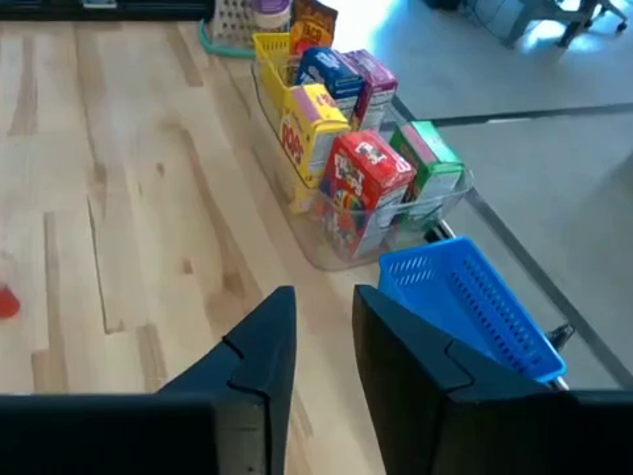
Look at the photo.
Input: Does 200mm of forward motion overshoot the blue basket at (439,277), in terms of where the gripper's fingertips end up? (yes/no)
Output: No.
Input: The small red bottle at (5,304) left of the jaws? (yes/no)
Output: Yes.
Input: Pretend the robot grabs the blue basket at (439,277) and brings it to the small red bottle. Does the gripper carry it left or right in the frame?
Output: Left.
